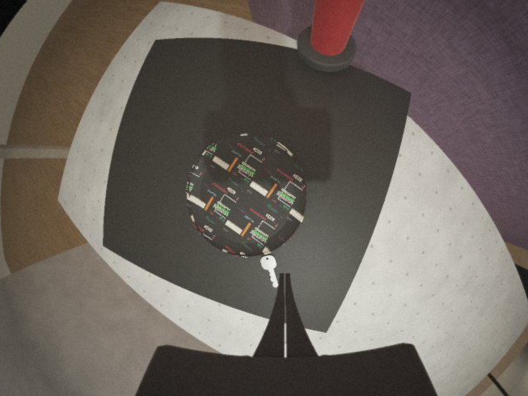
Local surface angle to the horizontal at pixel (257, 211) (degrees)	0 deg
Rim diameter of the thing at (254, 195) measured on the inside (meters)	0.17 m
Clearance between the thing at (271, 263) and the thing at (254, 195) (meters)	0.01 m
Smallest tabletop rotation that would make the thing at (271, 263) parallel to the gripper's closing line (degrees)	76 deg
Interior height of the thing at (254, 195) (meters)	0.01 m
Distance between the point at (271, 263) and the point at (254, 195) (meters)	0.10 m
